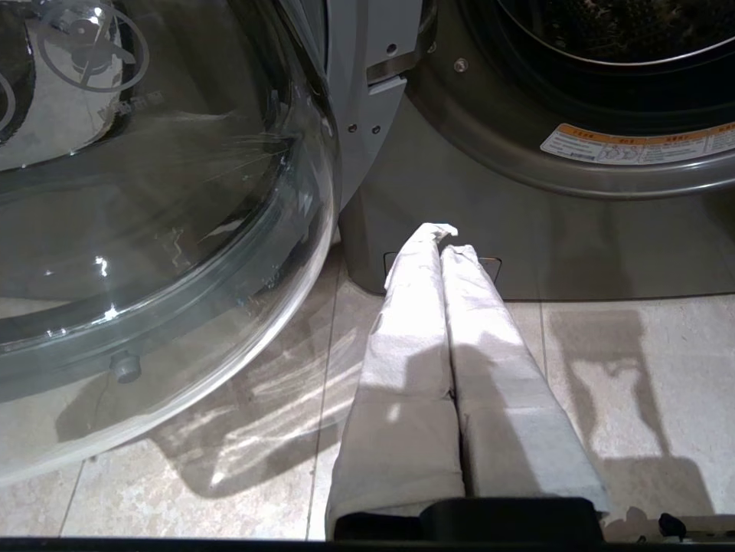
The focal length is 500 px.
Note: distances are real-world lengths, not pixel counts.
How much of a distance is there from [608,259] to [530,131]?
0.877ft

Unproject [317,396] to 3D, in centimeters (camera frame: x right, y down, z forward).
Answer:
(-7.4, 18.2, 76.4)

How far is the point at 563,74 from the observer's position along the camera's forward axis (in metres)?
0.492

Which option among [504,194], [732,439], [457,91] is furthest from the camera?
[732,439]

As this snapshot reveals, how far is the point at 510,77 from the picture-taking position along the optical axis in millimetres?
464

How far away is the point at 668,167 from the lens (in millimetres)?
544

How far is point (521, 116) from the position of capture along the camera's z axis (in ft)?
1.669

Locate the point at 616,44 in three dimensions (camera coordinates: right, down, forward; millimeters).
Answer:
(271, -251, 531)

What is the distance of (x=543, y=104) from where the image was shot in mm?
491

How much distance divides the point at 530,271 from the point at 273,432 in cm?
44.4

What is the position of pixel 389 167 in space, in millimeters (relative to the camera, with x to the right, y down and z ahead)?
(25, -117, 546)

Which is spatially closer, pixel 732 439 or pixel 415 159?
pixel 415 159

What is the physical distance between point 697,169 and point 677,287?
0.287m

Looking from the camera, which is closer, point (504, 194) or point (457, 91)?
point (457, 91)

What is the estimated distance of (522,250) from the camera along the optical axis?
670 mm

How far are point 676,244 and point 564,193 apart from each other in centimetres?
22.7

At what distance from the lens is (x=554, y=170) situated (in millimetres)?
551

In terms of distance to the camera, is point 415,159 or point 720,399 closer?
point 415,159

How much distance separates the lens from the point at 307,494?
2.286 feet

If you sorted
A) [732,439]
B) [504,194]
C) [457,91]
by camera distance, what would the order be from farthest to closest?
[732,439]
[504,194]
[457,91]

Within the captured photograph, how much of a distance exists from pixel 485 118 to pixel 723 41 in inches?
11.14

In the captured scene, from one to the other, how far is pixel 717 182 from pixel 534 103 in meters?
0.231

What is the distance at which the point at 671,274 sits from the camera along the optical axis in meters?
0.725
